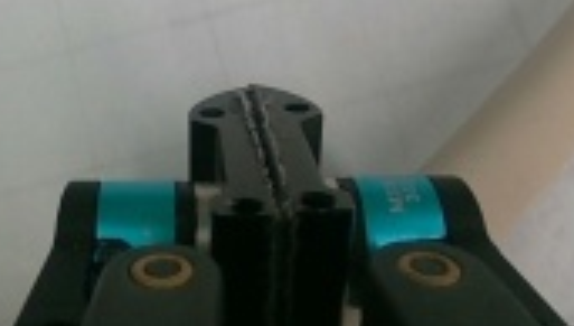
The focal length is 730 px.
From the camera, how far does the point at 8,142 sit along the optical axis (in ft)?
0.369

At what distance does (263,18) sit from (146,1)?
2.0 centimetres

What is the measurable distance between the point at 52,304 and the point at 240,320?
19 mm

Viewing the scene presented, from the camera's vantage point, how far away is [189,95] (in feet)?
0.382

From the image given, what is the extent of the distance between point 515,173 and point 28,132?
2.83 inches

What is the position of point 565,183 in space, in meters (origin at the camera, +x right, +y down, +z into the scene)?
(0.042, 0.003, 0.119)

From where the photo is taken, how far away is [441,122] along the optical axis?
4.70 inches

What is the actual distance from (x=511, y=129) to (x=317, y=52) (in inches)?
1.37

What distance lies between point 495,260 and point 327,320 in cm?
1.8

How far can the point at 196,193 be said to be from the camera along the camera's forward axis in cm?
8.1

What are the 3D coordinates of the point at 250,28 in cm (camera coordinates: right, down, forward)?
(-0.6, -2.2, 11.9)

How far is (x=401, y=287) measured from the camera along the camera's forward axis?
68mm

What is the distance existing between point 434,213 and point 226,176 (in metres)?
0.022

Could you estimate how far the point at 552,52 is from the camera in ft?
0.366

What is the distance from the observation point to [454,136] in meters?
0.111

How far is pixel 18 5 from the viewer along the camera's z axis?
0.382 feet

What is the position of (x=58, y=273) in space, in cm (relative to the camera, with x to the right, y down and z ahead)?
(-2.4, 1.2, 7.4)

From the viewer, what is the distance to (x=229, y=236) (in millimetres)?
74
